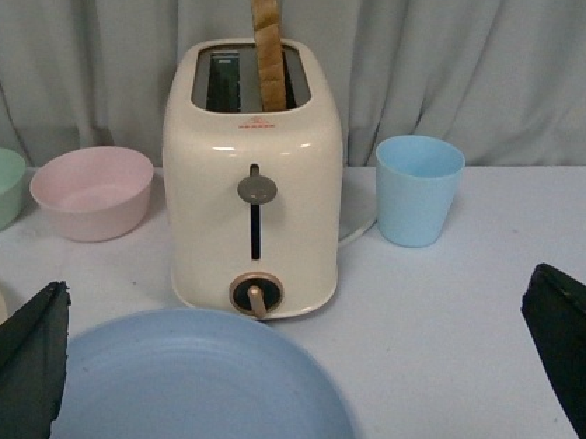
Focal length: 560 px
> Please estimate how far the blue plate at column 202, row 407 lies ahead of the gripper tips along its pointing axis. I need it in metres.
Approx. 0.159 metres.
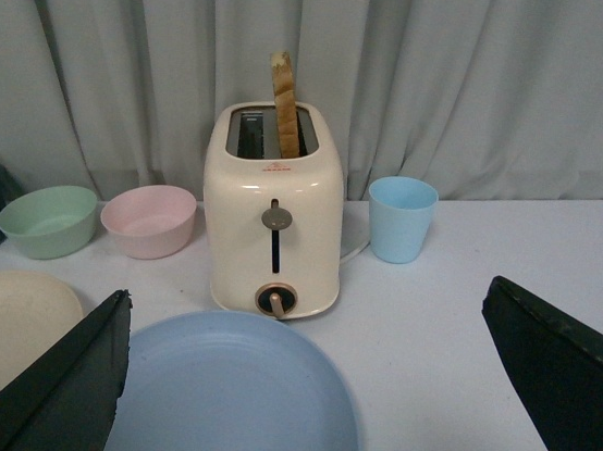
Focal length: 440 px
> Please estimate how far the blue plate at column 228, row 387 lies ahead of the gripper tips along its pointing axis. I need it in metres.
Approx. 0.159 metres.
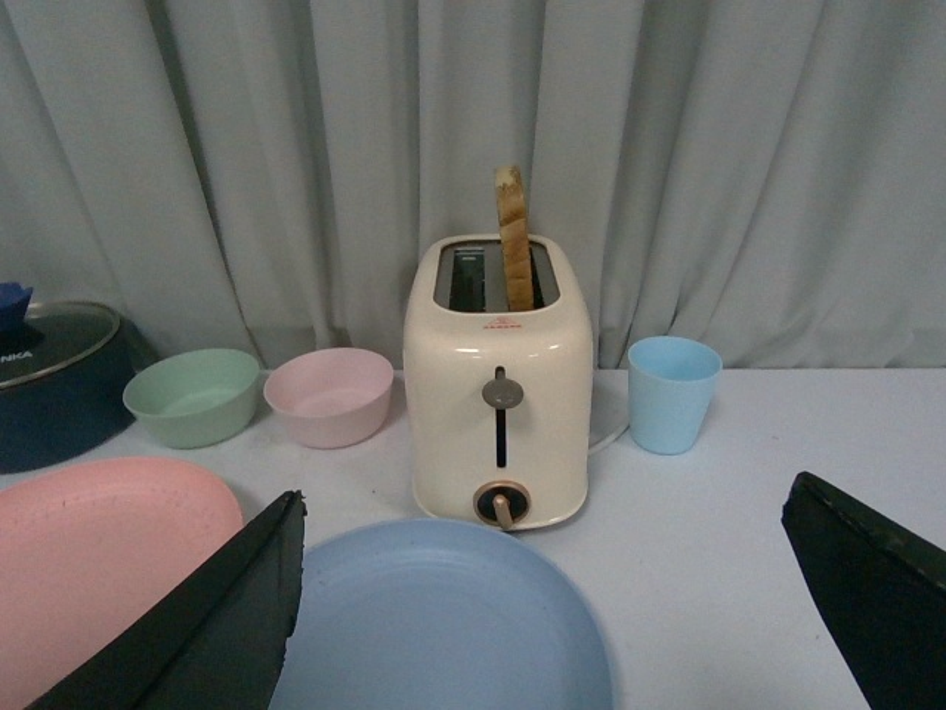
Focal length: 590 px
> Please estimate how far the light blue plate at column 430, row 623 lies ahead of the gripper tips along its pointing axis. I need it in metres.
Approx. 0.159 metres.
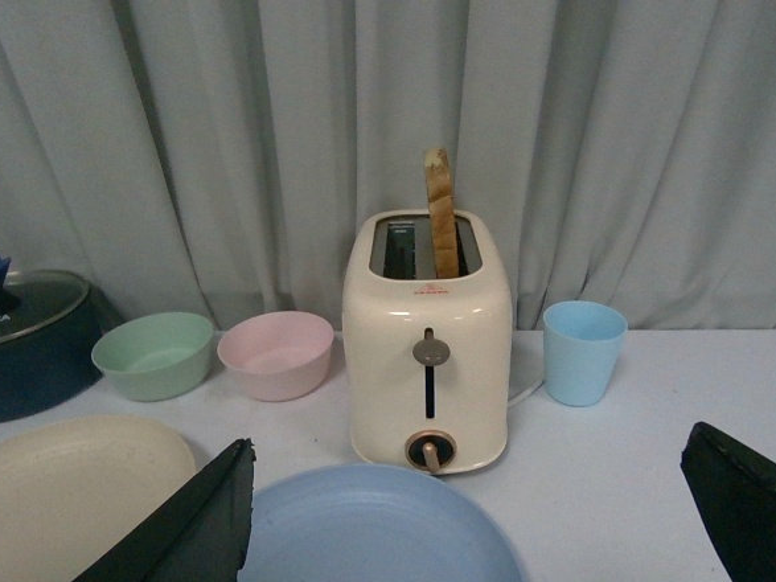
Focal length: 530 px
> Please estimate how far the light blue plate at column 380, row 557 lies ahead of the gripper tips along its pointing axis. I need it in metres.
Approx. 0.159 metres.
